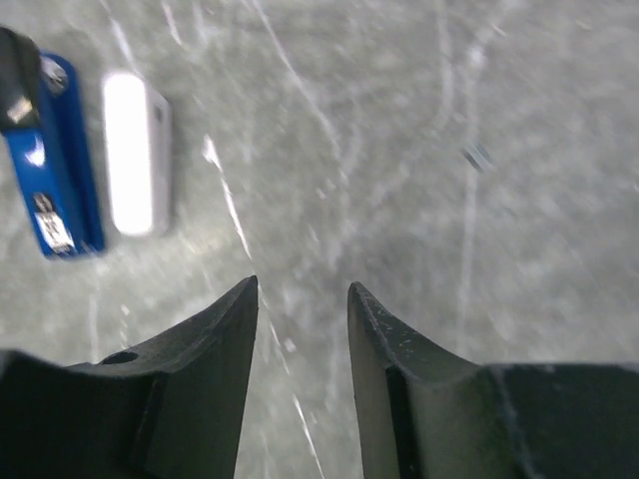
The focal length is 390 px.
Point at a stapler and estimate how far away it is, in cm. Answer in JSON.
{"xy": [43, 132], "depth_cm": 24.6}
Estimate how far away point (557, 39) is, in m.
0.331
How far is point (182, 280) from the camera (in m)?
0.299
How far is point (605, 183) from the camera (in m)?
0.333
